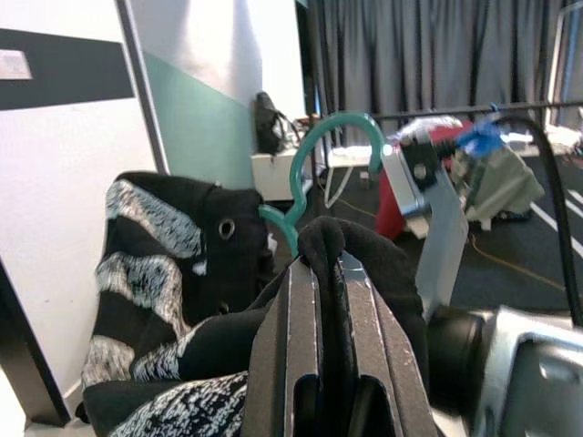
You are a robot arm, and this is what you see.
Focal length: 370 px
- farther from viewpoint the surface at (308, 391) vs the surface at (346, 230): surface at (346, 230)
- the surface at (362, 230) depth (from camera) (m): 0.119
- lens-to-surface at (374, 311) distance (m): 0.076
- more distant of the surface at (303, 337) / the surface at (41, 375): surface at (41, 375)
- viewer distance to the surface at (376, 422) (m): 0.066
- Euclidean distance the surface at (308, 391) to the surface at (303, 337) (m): 0.010
